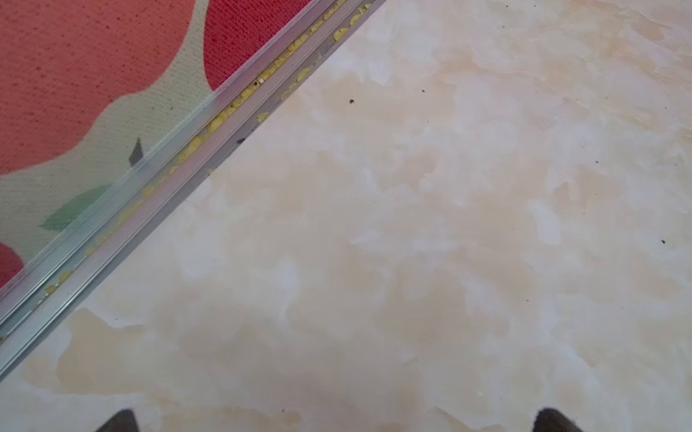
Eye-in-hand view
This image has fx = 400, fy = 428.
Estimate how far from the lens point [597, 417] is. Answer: 6.7in
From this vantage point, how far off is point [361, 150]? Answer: 8.8in
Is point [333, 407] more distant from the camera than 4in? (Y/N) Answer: Y
